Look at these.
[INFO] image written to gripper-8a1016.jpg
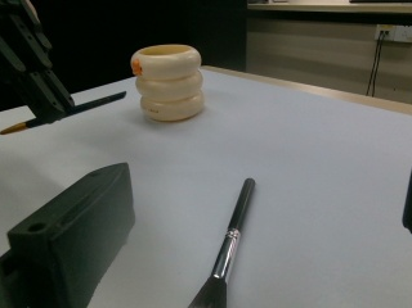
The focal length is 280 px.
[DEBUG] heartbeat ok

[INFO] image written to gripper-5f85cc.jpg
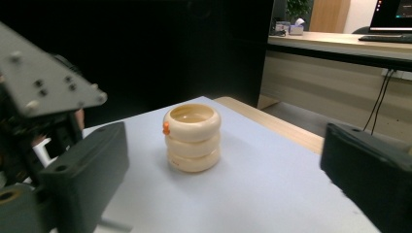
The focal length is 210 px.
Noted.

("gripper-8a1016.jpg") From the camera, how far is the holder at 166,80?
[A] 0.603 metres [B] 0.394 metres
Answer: B
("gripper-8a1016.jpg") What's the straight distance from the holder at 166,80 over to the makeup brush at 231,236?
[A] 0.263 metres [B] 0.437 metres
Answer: A
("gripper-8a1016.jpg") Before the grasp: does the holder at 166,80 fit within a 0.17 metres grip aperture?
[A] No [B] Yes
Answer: B
